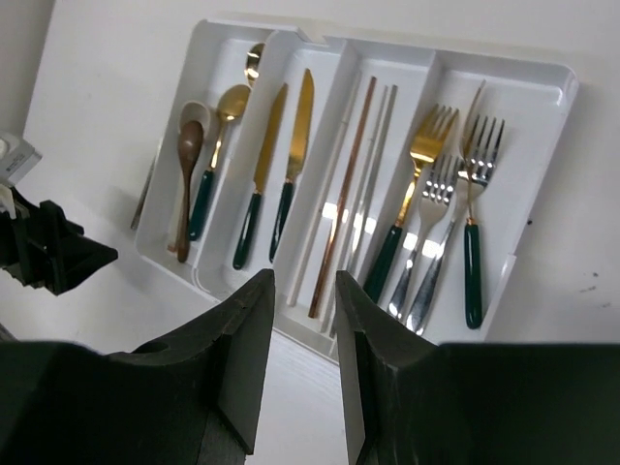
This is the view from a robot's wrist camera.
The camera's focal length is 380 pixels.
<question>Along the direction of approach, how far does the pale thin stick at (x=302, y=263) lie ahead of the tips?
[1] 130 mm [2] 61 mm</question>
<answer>1</answer>
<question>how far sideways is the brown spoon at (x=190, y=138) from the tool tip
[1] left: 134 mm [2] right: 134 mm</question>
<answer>1</answer>
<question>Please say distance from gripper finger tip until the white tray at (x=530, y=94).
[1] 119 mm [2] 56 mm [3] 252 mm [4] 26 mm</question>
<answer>3</answer>
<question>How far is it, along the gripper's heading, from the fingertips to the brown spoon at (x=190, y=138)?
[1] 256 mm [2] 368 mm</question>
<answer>1</answer>
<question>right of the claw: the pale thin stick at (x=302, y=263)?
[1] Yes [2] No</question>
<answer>2</answer>
